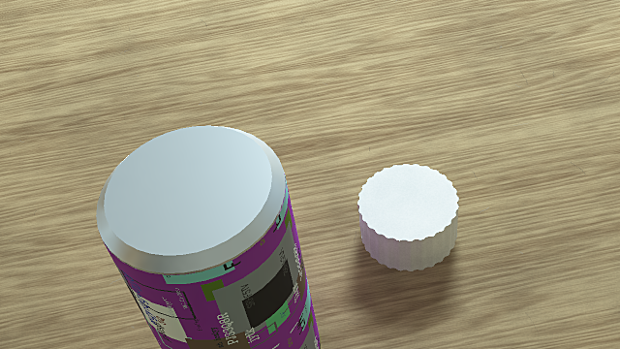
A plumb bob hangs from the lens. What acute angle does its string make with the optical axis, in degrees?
42 degrees.
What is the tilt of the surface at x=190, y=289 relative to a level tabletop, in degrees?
90 degrees.
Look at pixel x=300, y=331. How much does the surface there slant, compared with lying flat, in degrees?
90 degrees.
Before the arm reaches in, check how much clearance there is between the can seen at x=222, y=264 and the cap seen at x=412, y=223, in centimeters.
4.5 cm.
